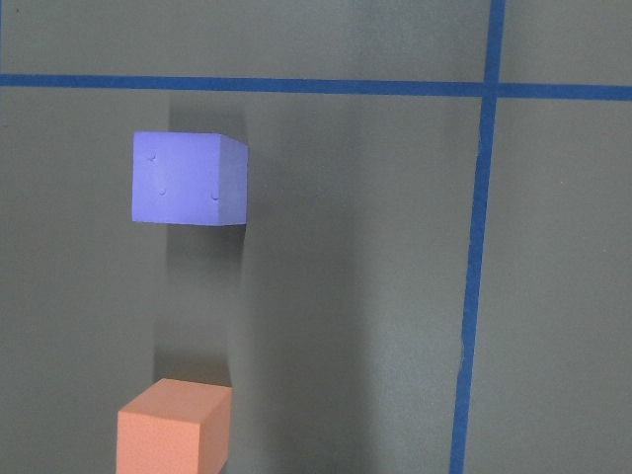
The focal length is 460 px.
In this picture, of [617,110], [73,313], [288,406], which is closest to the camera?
[617,110]

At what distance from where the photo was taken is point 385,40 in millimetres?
333

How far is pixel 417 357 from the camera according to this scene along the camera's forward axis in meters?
0.343

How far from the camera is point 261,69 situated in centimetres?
34.9

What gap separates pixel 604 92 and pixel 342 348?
0.260 m

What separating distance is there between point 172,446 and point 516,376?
249 millimetres

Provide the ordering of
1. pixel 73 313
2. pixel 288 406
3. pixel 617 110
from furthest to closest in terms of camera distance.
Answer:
pixel 73 313
pixel 288 406
pixel 617 110

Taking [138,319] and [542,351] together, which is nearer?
[542,351]

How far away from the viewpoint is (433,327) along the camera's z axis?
0.340 metres

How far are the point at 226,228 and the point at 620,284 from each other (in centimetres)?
29.0

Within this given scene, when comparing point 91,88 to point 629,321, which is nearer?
point 629,321

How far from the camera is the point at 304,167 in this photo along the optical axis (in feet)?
1.142

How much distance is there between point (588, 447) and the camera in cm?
32.7

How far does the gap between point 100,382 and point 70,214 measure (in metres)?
0.144

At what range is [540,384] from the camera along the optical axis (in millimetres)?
330

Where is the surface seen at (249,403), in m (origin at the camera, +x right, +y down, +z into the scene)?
(-0.054, 0.135, 0.366)

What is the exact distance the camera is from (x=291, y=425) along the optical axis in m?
0.361

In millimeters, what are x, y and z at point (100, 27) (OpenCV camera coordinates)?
(-175, -169, 368)

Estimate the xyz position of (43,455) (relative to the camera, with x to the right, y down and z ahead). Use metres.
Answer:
(-0.240, 0.194, 0.399)

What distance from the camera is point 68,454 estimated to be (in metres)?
0.395

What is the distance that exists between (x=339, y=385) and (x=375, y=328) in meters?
0.054

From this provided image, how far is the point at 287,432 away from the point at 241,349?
0.075 m

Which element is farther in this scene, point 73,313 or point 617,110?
point 73,313
